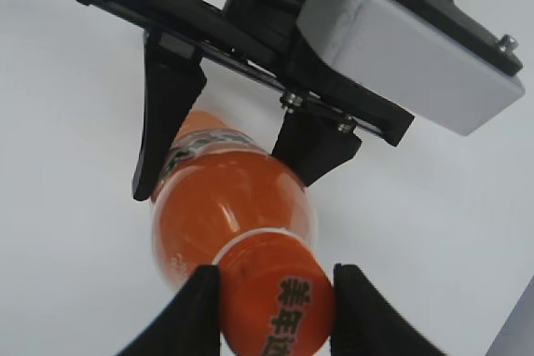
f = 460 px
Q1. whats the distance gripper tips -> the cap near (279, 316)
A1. 0.013 metres

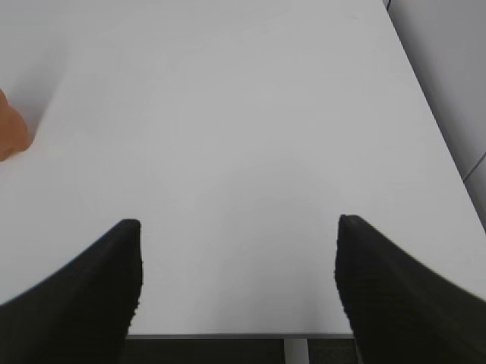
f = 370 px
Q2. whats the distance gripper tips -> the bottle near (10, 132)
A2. 0.404 metres

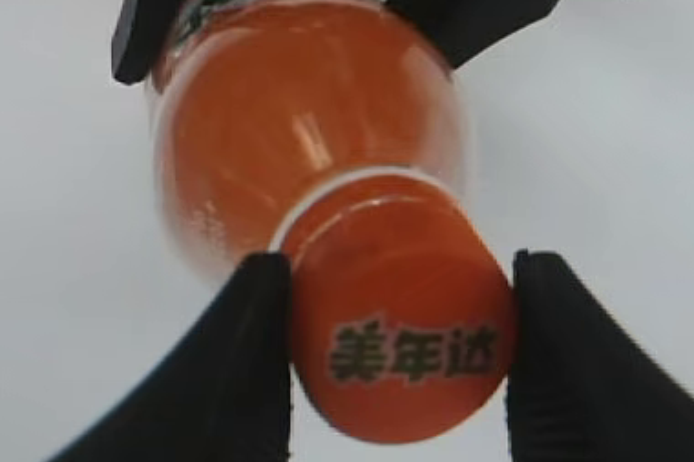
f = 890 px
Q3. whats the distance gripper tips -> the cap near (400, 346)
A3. 0.011 metres

